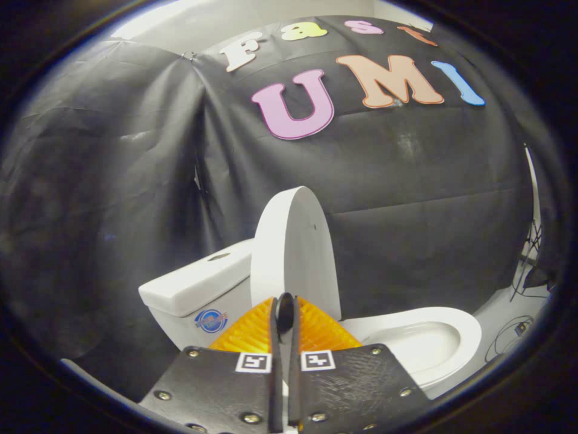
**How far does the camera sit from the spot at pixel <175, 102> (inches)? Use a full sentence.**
The spot at pixel <175, 102> has a depth from the camera of 23.9 inches.

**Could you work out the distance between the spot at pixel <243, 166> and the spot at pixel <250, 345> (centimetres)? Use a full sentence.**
In the real scene, the spot at pixel <243, 166> and the spot at pixel <250, 345> are separated by 78.6 centimetres, point to point.

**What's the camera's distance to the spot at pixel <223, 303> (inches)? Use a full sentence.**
The estimated depth of the spot at pixel <223, 303> from the camera is 9.2 inches.

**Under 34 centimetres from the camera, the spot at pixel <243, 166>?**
no

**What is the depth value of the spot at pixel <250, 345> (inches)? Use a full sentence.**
The spot at pixel <250, 345> appears at a camera distance of 3.0 inches.

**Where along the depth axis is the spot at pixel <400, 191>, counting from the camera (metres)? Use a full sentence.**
In camera coordinates, the spot at pixel <400, 191> has a depth of 0.579 metres.

